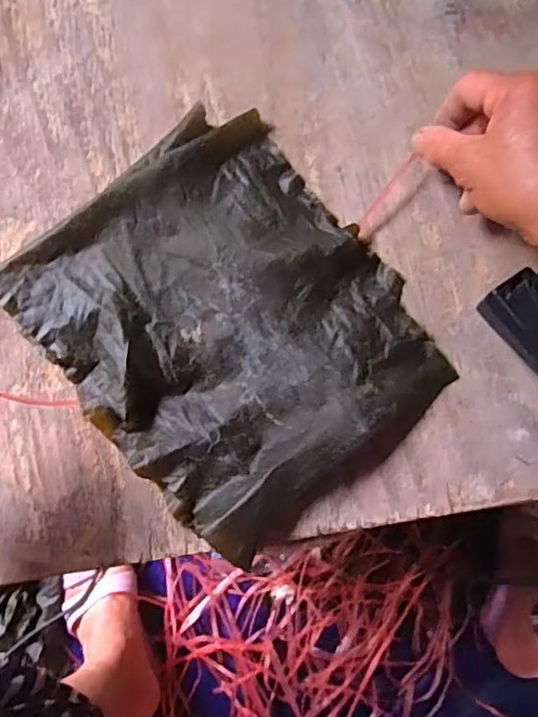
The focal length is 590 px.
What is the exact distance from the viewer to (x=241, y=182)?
0.373 m

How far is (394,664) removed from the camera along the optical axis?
69.4cm

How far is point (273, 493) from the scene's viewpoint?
319 millimetres

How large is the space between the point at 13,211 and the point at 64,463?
0.534 ft

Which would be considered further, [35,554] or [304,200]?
[304,200]

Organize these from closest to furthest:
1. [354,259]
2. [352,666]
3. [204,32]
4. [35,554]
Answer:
1. [35,554]
2. [354,259]
3. [204,32]
4. [352,666]

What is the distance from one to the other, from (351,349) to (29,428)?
0.638ft

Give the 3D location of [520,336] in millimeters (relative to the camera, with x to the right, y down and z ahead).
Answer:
(135, -12, 319)

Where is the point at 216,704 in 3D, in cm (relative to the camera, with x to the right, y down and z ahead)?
(-6.0, 39.3, 66.4)

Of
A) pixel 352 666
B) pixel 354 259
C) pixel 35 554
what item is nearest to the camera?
pixel 35 554

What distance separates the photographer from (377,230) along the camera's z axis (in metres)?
0.377

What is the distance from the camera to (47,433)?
0.341 meters

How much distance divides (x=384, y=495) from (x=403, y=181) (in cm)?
19.9

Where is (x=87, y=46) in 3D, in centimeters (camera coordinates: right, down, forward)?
(-12.2, -21.0, 39.7)

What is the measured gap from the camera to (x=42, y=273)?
34.6cm

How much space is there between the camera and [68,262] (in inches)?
13.74

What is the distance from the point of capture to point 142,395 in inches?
13.31

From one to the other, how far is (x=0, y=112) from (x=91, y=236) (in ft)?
0.384

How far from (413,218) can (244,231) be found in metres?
0.111

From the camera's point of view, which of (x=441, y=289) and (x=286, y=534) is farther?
(x=441, y=289)

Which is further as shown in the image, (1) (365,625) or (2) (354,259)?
(1) (365,625)

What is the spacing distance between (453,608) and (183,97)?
2.041ft

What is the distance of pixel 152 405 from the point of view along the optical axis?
0.340 metres
